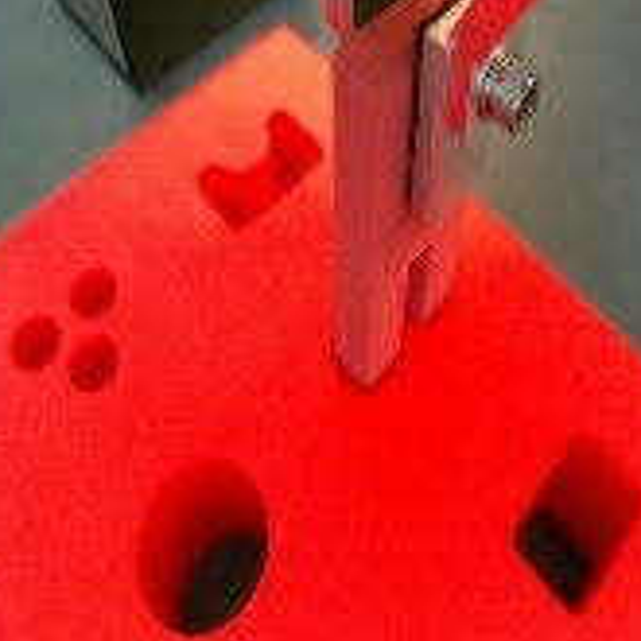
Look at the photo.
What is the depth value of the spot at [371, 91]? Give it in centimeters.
Around 12.0 centimeters.
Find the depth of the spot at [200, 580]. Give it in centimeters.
Close to 20.9 centimeters.
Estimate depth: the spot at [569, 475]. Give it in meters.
0.188 meters or so.
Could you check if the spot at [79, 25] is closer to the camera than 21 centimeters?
No
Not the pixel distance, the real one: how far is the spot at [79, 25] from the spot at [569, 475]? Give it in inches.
Straight line: 11.9 inches.
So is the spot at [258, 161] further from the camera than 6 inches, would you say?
Yes
